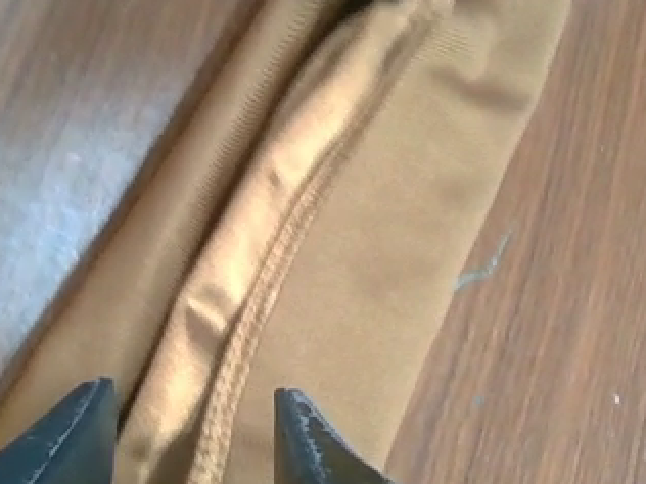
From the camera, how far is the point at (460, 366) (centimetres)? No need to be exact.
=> Around 25 centimetres.
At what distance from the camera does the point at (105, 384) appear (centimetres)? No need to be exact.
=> Maybe 14 centimetres.
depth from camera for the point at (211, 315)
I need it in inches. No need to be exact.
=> The point at (211, 315) sits about 7 inches away.
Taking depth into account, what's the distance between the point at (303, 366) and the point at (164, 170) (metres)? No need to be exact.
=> roughly 0.06 metres
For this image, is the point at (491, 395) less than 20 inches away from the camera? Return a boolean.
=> True
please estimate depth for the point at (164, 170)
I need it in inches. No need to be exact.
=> It's about 8 inches away.
